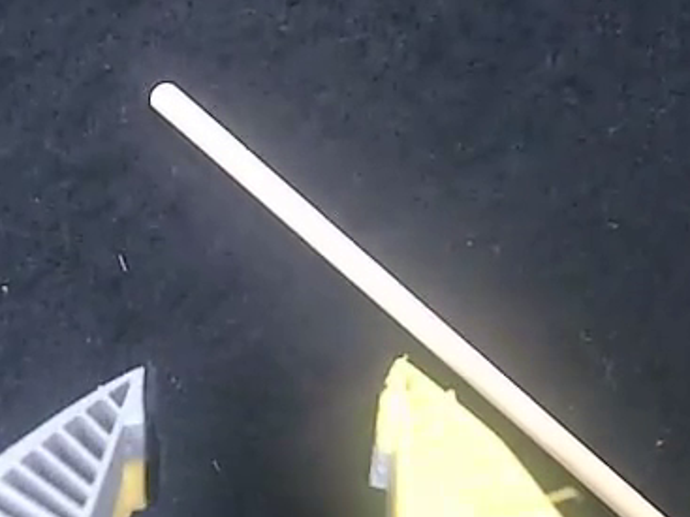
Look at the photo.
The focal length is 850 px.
- closest between the point at (96, 504) and the point at (587, 143): point at (96, 504)
- the single chopstick at (414, 328) / the point at (414, 196) distance (mm): 25
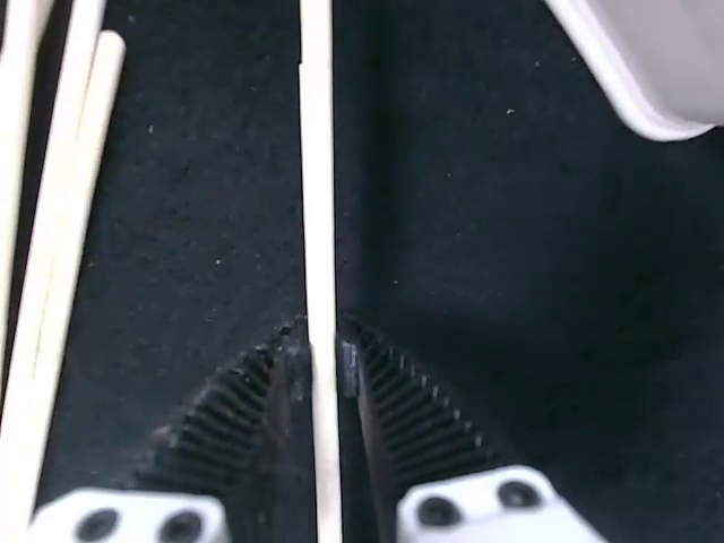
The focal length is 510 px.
- closest between the point at (377, 396) and the point at (247, 491): point at (247, 491)
- the single chopstick at (318, 204) / the point at (406, 293) distance (mm): 35
